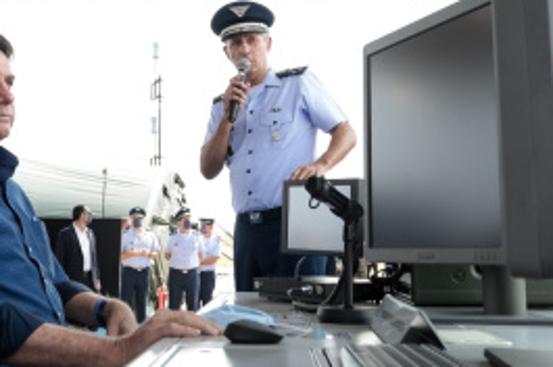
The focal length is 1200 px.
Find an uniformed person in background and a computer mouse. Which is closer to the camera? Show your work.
Uniformed person in background: pixel (268, 140), depth ≈ 377.3 cm
Computer mouse: pixel (251, 332), depth ≈ 199.7 cm
Comparison: 199.7 < 377.3
Closer to the camera: computer mouse
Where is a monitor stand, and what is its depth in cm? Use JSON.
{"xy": [495, 305], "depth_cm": 242.2}
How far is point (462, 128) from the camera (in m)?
2.153
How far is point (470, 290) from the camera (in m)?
2.622
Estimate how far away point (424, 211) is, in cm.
226.2
